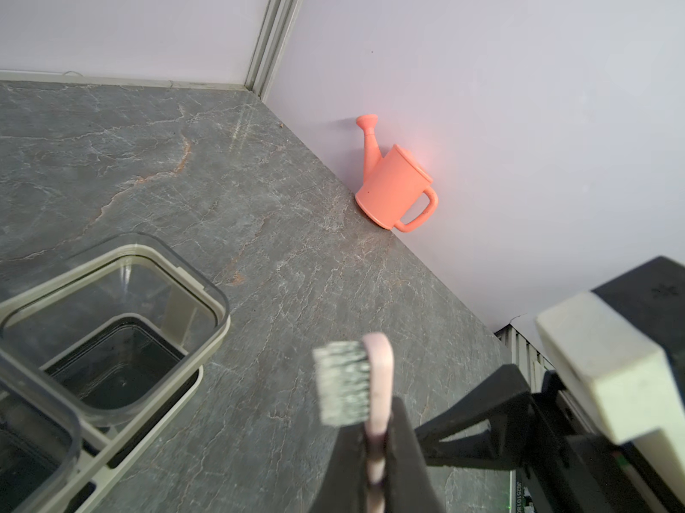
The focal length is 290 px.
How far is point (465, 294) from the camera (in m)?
0.622
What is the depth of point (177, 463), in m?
0.201
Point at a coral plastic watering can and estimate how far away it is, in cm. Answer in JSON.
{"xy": [396, 180], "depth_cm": 50.3}
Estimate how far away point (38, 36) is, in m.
0.326
